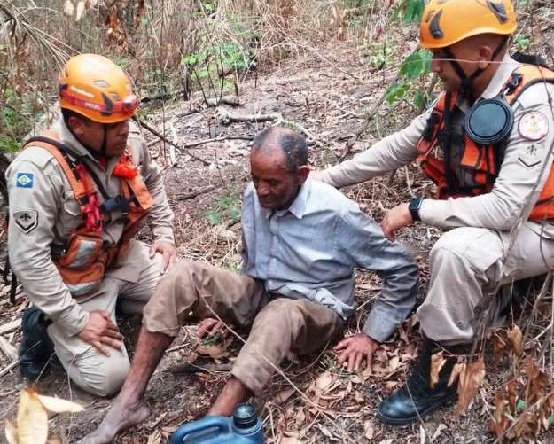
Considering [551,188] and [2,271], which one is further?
[2,271]

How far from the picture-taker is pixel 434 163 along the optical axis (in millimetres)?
3078

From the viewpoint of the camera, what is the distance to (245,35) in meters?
7.79

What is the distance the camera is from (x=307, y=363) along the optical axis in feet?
10.9

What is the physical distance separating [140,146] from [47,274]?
3.47 ft

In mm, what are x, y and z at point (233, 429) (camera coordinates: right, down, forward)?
(-188, 897, 2525)

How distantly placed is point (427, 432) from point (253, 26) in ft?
20.9

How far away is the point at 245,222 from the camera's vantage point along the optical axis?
335cm

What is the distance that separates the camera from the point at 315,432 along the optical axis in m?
2.94

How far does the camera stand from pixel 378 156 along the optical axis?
339cm

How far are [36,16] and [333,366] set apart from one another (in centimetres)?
556

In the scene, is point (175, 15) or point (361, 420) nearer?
point (361, 420)

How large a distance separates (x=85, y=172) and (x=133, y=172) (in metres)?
0.31

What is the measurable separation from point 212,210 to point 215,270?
1.94 metres

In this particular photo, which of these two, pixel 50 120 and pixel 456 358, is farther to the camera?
pixel 50 120

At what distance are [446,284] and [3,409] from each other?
2.72 m

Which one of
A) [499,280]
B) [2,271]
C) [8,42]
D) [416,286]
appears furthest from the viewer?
[2,271]

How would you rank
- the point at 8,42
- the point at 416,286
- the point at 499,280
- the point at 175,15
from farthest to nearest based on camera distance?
the point at 175,15 > the point at 8,42 > the point at 416,286 > the point at 499,280

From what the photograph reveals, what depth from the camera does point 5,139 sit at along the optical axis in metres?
4.90

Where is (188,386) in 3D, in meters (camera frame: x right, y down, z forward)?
(-0.51, 0.95, 3.38)

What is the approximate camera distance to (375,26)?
6836 mm

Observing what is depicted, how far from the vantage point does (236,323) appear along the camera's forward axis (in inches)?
133

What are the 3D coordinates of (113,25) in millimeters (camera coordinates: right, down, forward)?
(-1141, -1369, 4062)
